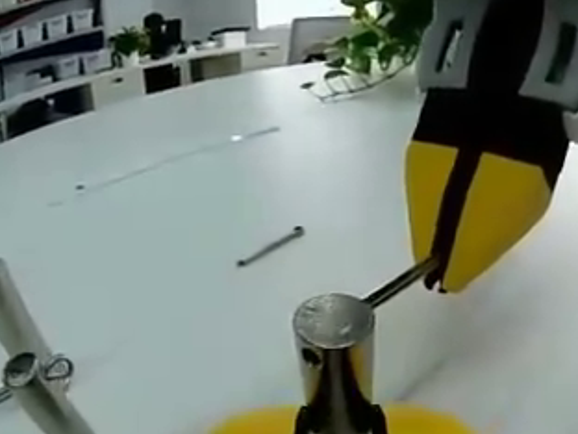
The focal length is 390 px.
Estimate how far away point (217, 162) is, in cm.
38.9
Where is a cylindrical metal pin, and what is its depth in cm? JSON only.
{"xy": [334, 323], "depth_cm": 9.3}
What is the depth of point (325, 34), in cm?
195.3
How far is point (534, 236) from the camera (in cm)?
24.5
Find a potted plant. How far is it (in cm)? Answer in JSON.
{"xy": [391, 12], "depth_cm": 64.6}
